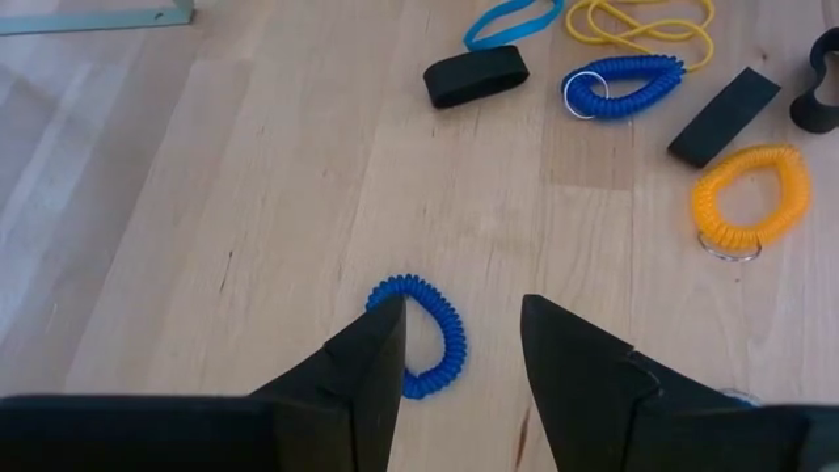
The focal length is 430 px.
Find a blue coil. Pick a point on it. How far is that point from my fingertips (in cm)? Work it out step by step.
Where the fingertips would meet: at (462, 314), depth: about 11.0 cm
Blue coil: at (660, 70), depth: about 22.4 cm
Forward = object depth - fingertip depth = 22.4 - 11.0 = 11.4 cm
Right of the fingertips: about 11.6 cm
Down from the fingertips: about -11.0 cm
Straight-line distance = sqrt(forward^2 + right^2 + down^2) = sqrt(11.4^2 + 11.6^2 + (-11.0)^2) = 19.6 cm
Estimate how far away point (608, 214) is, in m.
0.21
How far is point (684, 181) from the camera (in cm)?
21.0
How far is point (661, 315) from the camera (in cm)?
19.1
